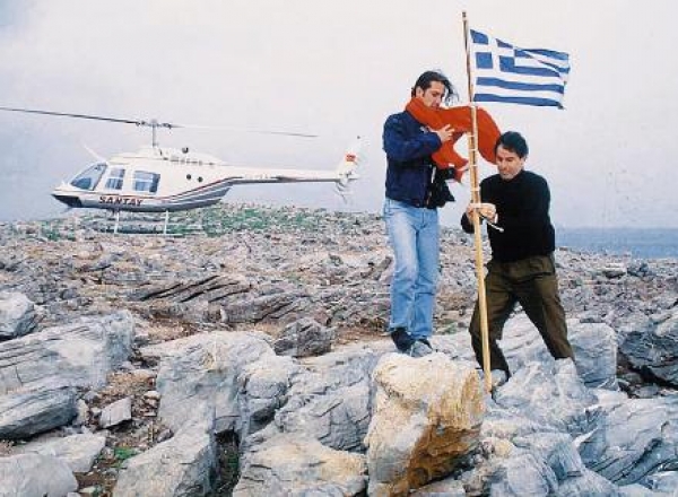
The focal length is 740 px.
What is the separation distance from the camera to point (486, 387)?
5988 mm

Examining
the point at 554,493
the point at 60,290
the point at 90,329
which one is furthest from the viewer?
the point at 60,290

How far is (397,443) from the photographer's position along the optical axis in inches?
167

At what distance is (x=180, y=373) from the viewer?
7.15 meters

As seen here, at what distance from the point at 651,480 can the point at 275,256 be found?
16.8 metres

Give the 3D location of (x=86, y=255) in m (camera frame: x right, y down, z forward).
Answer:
(-6.18, 0.18, 18.23)

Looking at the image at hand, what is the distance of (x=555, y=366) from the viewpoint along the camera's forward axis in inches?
243

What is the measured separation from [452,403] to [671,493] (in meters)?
1.46

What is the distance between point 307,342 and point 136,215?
27051 millimetres

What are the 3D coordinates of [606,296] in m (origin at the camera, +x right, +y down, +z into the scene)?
(4.87, 0.88, 13.59)

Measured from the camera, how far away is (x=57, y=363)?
733 centimetres

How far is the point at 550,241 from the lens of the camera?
249 inches

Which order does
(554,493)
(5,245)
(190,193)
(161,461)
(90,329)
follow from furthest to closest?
(190,193) → (5,245) → (90,329) → (161,461) → (554,493)

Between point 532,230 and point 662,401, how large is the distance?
1.68 metres

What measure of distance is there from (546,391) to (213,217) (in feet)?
114

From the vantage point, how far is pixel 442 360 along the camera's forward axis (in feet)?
15.4

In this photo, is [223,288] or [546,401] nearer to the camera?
[546,401]

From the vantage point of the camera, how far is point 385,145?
6.83 metres

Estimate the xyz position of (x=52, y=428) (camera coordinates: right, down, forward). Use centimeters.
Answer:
(-246, 155, 641)

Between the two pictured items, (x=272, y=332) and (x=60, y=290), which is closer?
(x=272, y=332)

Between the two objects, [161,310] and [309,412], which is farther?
[161,310]

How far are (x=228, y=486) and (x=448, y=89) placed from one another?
3.93 m

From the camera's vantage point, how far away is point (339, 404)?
553 centimetres
